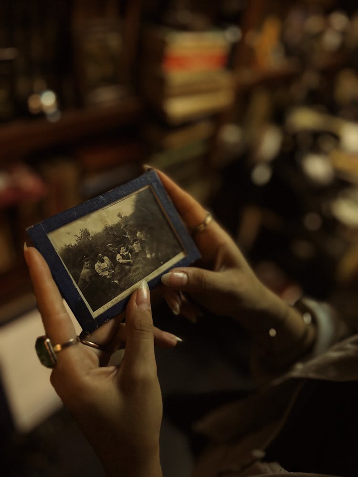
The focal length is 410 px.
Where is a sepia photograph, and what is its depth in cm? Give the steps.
Location: (114, 246)
Opposite edges: (57, 282), (175, 209)
Apparent size = sqrt((175 - 57)**2 + (282 - 209)**2) = 139 px
Real size ~ 8.6 cm
Distance from the camera = focal length * real size / apparent size = 410 * 8.6 / 139 = 25.4 cm
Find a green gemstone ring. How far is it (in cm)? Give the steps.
Location: (51, 350)
Opposite edges: (37, 355), (79, 339)
Apparent size = sqrt((79 - 37)**2 + (355 - 339)**2) = 45 px
Real size ~ 2.6 cm
Distance from the camera = focal length * real size / apparent size = 410 * 2.6 / 45 = 23.7 cm
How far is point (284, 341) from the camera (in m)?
0.35
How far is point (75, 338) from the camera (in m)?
0.24
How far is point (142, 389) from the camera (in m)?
0.24
